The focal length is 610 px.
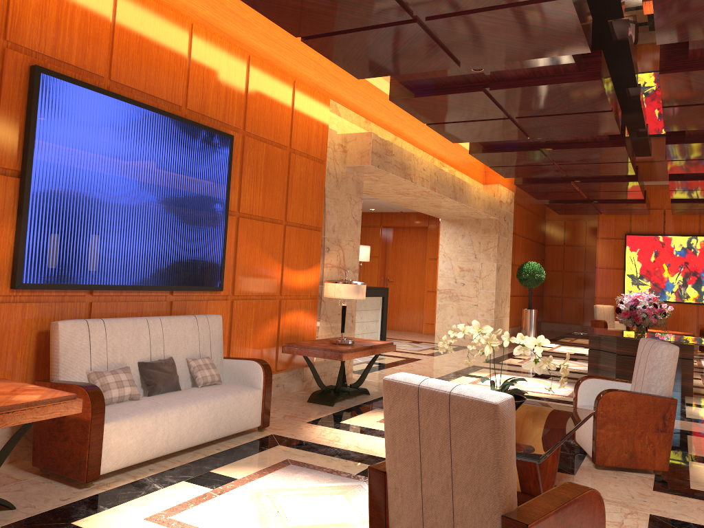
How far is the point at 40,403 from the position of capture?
10.4 feet

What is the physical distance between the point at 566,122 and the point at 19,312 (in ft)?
19.6

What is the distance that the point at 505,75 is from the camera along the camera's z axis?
19.5 ft

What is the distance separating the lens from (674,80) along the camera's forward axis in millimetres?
5556

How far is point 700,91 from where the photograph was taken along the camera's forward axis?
580 centimetres

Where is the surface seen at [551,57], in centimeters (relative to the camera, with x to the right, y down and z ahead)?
(178, -162, 542)

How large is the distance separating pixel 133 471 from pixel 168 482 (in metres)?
0.33

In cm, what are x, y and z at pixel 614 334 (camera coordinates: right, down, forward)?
(361, 130, 838)

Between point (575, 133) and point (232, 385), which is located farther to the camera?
point (575, 133)

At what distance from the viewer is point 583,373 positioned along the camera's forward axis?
9.71m

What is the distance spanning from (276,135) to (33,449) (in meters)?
3.72

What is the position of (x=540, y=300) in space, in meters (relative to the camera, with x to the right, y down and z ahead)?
(5.78, 1.88, 18.73)

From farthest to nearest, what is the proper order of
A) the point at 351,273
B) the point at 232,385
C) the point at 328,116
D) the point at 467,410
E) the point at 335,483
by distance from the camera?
1. the point at 351,273
2. the point at 328,116
3. the point at 232,385
4. the point at 335,483
5. the point at 467,410

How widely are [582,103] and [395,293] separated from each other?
9953mm

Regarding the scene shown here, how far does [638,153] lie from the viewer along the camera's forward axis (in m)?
12.4

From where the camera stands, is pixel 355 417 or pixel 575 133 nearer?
pixel 355 417

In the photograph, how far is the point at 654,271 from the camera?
1570cm

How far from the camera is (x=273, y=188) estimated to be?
6.35 metres

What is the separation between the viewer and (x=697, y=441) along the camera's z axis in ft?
18.4

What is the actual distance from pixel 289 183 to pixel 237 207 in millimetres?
902

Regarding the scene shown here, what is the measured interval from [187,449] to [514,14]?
3.95 meters

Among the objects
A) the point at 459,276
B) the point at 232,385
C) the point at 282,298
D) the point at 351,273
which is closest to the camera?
the point at 232,385

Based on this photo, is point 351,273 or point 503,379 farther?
point 503,379
